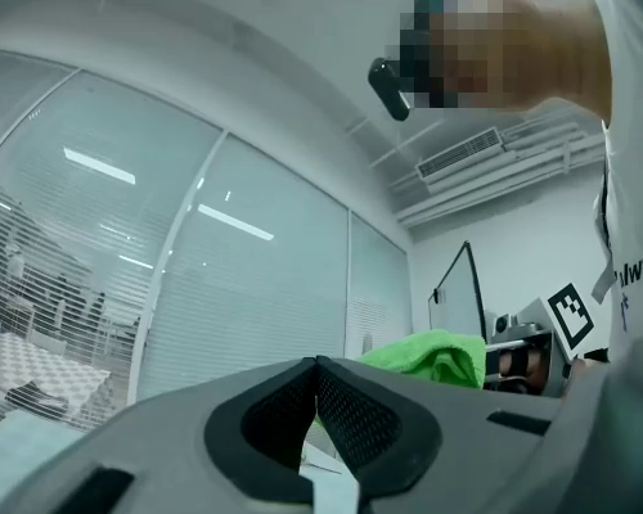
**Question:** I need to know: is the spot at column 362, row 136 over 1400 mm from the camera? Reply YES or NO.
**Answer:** YES

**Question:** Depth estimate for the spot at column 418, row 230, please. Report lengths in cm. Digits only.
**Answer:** 239.9

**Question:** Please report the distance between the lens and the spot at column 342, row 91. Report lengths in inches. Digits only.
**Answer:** 60.0

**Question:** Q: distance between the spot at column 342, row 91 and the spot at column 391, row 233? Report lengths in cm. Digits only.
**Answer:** 149.7

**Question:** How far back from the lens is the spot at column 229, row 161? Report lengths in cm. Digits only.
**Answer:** 96.8

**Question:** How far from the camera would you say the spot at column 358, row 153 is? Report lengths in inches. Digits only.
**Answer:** 78.8

